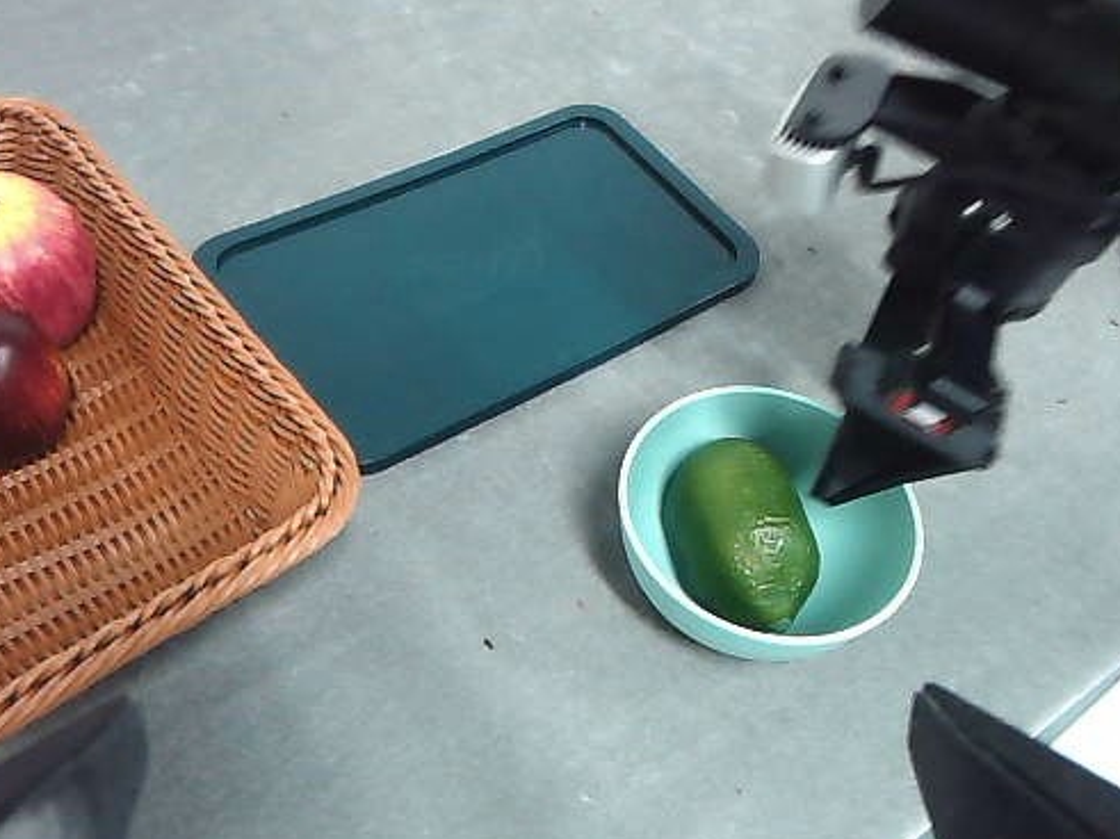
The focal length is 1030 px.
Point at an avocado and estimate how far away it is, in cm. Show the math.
Position in the image: (740, 539)
Endpoints: (674, 564), (804, 514)
Size in pixels = sqrt((804 - 674)^2 + (564 - 514)^2) = 139 px
True size: about 5.6 cm
Distance = focal length * true size / size in pixels = 1030 * 5.6 / 139 = 41.5 cm
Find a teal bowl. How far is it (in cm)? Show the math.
Position in the image: (867, 536)
Endpoints: (652, 417), (865, 630)
Size in pixels = sqrt((865 - 652)^2 + (630 - 417)^2) = 301 px
True size: about 11.7 cm
Distance = focal length * true size / size in pixels = 1030 * 11.7 / 301 = 40.0 cm
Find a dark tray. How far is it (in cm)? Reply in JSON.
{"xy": [432, 297], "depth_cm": 52.5}
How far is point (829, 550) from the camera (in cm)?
43.9
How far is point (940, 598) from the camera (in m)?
0.455
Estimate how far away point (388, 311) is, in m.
0.516
